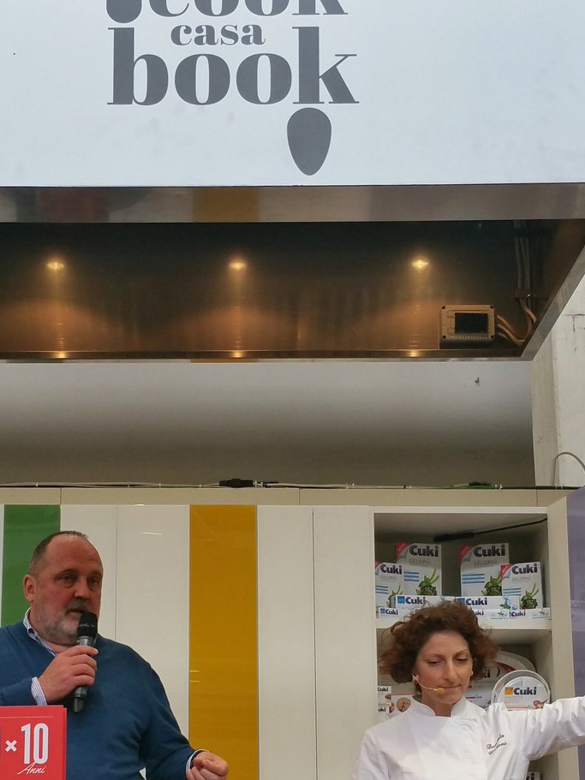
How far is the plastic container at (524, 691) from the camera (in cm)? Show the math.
Edge pixels: (492, 691), (550, 691)
Physical span ≈ 18.2 cm
Span in the image = 550 − 492 = 58 px
Focal length ≈ 1270 px
Distance from the camera = focal length × physical span / span in the image = 1270 × 18.2 / 58 = 398.5 cm
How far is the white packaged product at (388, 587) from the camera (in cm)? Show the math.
Edge pixels: (388, 562), (388, 607)
Physical span ≈ 14.6 cm
Span in the image = 607 − 562 = 45 px
Distance from the camera = focal length × physical span / span in the image = 1270 × 14.6 / 45 = 412.0 cm
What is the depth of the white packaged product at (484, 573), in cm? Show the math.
Edge pixels: (484, 543), (484, 596)
Physical span ≈ 17.6 cm
Span in the image = 596 − 543 = 53 px
Distance from the camera = focal length × physical span / span in the image = 1270 × 17.6 / 53 = 421.7 cm
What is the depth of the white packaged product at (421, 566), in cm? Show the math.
Edge pixels: (418, 542), (418, 596)
Physical span ≈ 17.7 cm
Span in the image = 596 − 542 = 54 px
Distance from the camera = focal length × physical span / span in the image = 1270 × 17.7 / 54 = 416.3 cm
